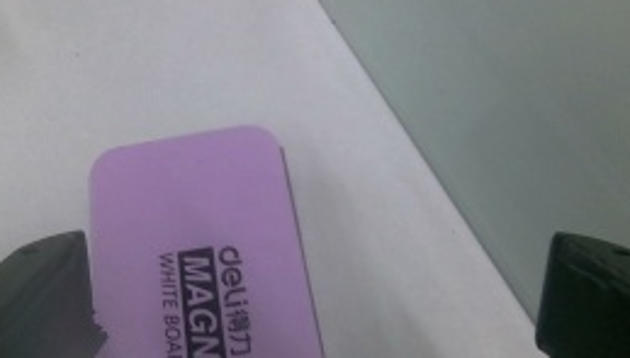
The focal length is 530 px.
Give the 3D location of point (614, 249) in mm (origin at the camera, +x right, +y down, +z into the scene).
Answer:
(48, 12, 88)

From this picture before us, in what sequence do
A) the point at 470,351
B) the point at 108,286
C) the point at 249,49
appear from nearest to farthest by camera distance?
the point at 108,286
the point at 470,351
the point at 249,49

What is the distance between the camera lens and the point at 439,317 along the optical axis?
0.145 metres

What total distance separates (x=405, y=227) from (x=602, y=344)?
7.8 centimetres

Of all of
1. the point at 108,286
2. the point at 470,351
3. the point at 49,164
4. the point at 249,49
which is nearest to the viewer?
the point at 108,286

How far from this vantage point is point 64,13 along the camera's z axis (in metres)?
0.194

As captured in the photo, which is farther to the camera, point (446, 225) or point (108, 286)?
point (446, 225)

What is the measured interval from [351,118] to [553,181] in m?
0.065

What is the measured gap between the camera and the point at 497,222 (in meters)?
0.149

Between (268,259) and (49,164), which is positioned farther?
(49,164)

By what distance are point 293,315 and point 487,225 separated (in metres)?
0.066

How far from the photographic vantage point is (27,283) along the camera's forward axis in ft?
0.236

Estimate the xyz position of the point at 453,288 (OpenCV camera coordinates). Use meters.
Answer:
(0.038, 0.031, 0.149)

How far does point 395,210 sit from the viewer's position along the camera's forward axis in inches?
6.27

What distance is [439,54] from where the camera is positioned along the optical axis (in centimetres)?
15.5

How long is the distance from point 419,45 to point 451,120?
2.4cm

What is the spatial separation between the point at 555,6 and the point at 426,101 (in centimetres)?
4.4

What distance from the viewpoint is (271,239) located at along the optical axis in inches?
4.86

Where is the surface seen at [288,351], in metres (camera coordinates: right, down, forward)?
(-0.006, 0.037, 0.112)

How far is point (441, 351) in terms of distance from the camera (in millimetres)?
140

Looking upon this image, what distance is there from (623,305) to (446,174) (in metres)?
0.085

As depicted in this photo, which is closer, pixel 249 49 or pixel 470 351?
pixel 470 351

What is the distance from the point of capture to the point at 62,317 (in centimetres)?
7.9
